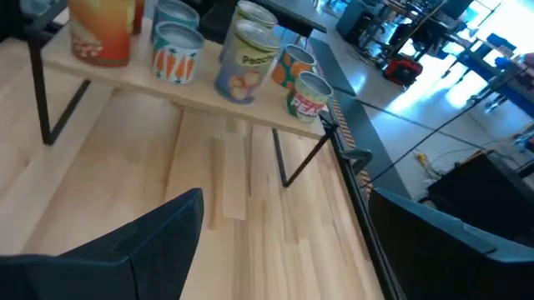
Prompt: How far must the arm move sideways so the gripper is aligned with the small blue-and-pink labelled tin can at x=251, y=54?
Response: The left/right displacement of the small blue-and-pink labelled tin can at x=251, y=54 relative to the tool tip is 0.029 m to the left.

Prompt: Am I to the right of the blue-sided can at x=182, y=12, meaning I should slide left? Reply YES or NO.
Response: YES

Prompt: Exercise: find the lateral displacement from the fingertips to the orange can at x=101, y=17.
Response: To be in line with the orange can at x=101, y=17, the fingertips should slide 0.191 m to the left.

